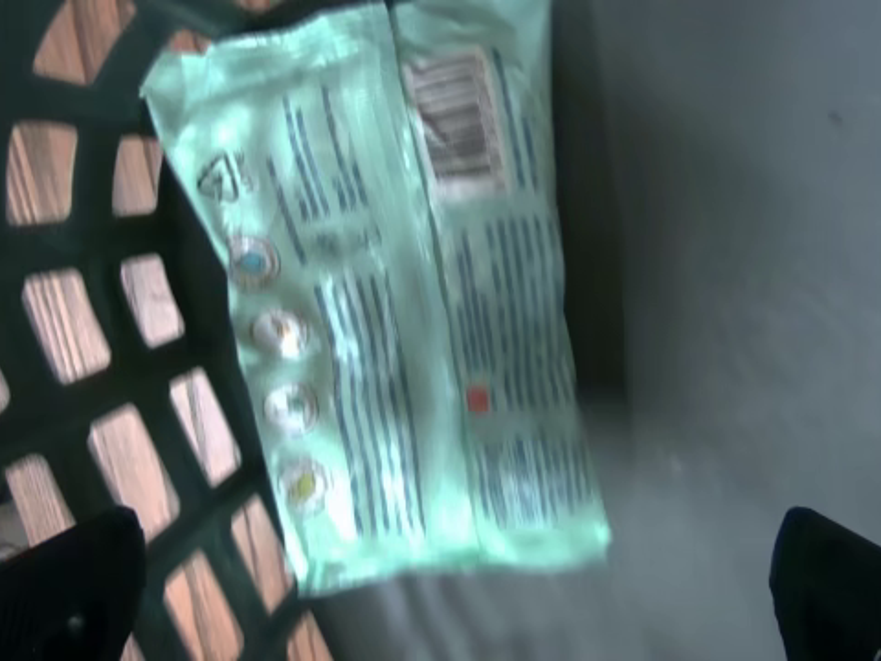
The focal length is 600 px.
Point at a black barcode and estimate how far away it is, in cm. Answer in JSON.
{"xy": [448, 81], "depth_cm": 11.6}
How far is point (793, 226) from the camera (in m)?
0.131
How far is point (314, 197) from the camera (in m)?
0.124
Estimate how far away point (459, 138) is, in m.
0.118
